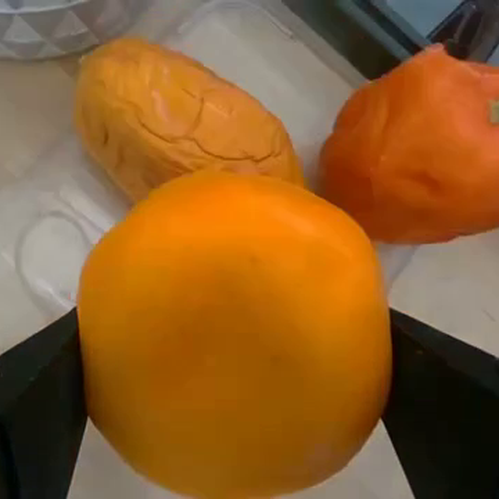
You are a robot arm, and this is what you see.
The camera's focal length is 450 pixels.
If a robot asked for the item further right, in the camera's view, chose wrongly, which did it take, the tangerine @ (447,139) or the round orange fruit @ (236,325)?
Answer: the round orange fruit
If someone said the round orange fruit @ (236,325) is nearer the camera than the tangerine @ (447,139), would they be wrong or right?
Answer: right
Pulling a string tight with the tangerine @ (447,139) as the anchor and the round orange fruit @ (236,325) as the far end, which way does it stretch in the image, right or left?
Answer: left
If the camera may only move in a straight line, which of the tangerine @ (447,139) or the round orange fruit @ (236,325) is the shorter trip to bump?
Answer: the round orange fruit
